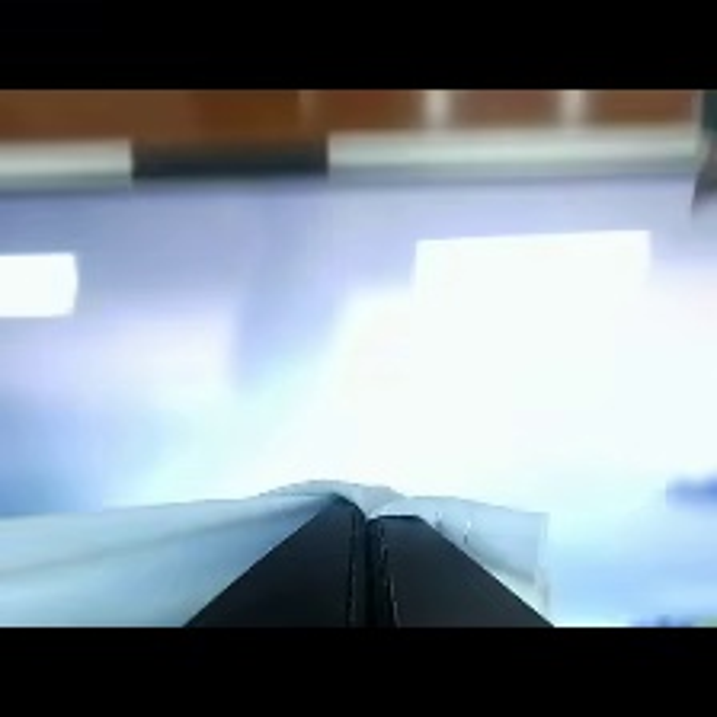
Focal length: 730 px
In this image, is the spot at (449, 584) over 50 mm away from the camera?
Yes
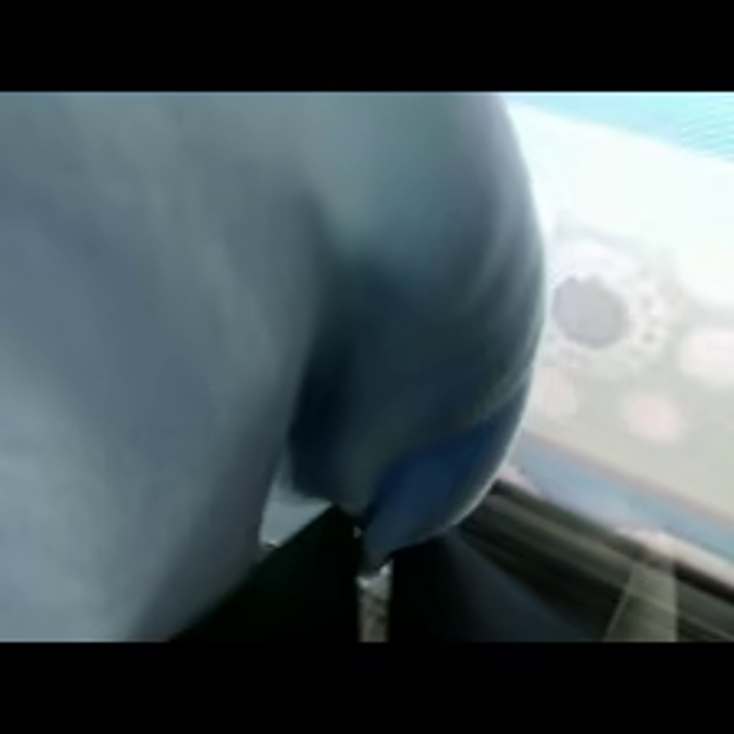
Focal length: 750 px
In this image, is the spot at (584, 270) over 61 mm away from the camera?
Yes
